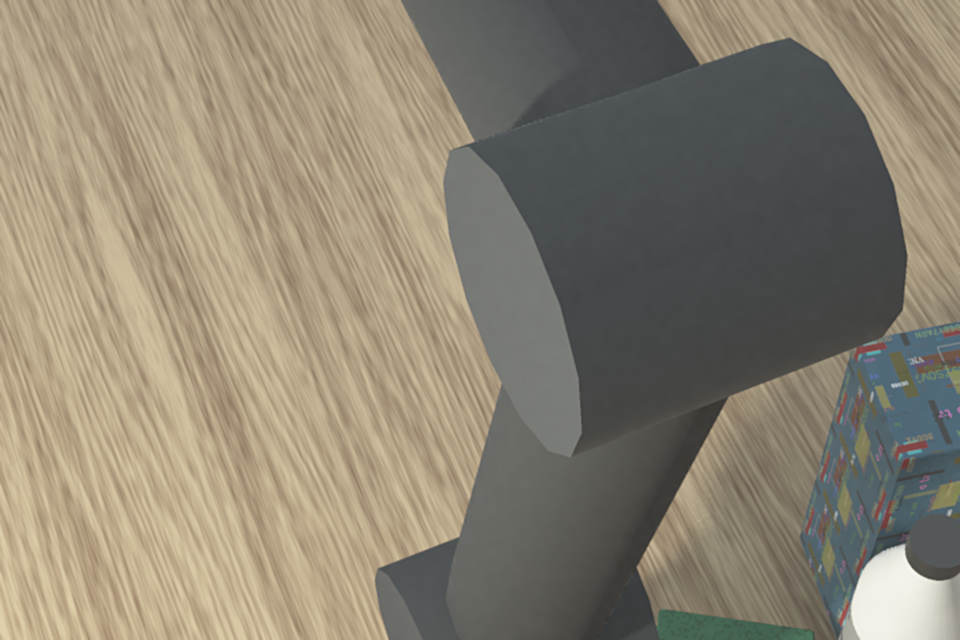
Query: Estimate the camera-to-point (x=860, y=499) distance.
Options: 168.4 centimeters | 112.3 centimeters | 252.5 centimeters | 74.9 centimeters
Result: 112.3 centimeters
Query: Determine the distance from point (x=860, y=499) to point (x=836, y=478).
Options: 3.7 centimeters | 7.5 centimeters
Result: 3.7 centimeters
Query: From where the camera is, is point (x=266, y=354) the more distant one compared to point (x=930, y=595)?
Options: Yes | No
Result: Yes
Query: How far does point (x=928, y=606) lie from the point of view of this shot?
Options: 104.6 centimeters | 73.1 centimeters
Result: 104.6 centimeters
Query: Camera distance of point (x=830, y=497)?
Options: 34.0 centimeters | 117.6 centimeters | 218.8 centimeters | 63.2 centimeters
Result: 117.6 centimeters
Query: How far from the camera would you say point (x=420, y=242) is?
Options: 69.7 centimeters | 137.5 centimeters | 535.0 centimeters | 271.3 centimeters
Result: 137.5 centimeters
